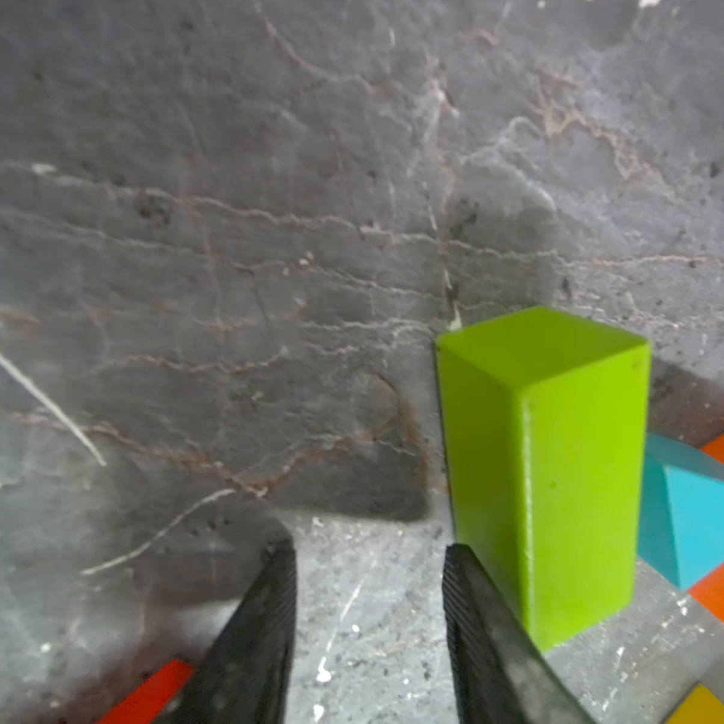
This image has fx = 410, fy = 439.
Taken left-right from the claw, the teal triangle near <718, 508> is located 8.0cm right.
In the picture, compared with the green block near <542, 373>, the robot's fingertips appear lower.
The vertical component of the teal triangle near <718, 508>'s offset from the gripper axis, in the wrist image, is 1.5cm up.
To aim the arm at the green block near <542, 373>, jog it 2.9cm right and 5.3cm up.
